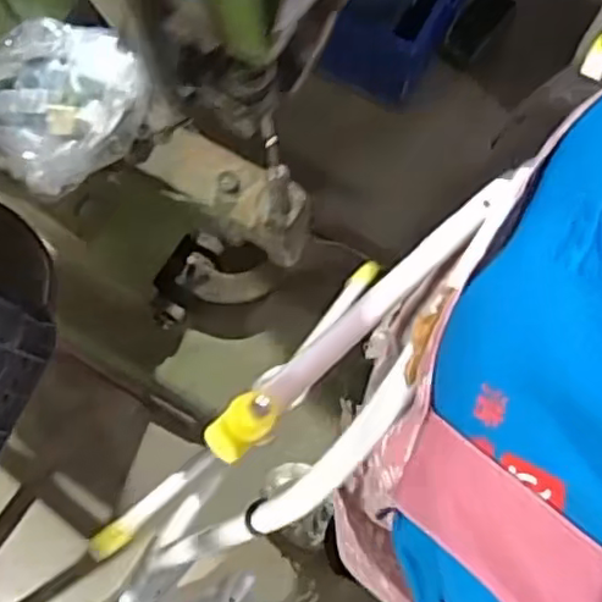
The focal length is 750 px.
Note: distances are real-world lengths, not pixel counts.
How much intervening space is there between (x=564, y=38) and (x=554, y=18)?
0.174 ft

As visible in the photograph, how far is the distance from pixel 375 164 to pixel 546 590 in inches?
57.83

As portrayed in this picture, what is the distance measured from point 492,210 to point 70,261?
39.36 inches

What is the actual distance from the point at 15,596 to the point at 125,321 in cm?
51.0

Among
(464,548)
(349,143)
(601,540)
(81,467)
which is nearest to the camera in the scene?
(601,540)

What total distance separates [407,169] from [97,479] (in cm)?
91.3

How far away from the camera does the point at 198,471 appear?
754 millimetres

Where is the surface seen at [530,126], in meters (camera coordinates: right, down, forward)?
(0.146, -0.111, 0.465)

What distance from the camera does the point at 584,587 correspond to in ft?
0.697

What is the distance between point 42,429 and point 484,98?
1.185 metres

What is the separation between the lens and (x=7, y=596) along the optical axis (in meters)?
1.368

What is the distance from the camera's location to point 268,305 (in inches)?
55.04

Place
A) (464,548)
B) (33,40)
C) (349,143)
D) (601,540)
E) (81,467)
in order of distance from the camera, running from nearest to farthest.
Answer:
(601,540) → (464,548) → (33,40) → (81,467) → (349,143)

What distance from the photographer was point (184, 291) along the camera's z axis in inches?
52.86

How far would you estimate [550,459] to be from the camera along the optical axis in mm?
229

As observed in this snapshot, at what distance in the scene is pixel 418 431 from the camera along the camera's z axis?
281mm

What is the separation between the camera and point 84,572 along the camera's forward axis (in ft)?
4.854

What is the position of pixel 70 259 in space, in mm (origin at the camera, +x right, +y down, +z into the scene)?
(-403, -75, 1314)

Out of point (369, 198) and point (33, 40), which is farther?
point (369, 198)

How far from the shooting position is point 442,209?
169.9 centimetres

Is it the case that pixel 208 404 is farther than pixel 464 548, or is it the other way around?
pixel 208 404

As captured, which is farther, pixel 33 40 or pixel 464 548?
pixel 33 40

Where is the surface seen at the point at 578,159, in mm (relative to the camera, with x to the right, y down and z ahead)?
(107, -55, 283)
